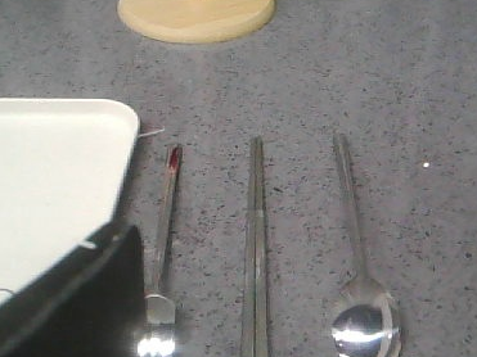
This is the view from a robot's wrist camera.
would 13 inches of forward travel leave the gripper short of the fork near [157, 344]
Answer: no
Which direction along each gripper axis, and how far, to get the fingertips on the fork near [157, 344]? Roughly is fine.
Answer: left by 3 inches / down by 6 inches / forward by 6 inches
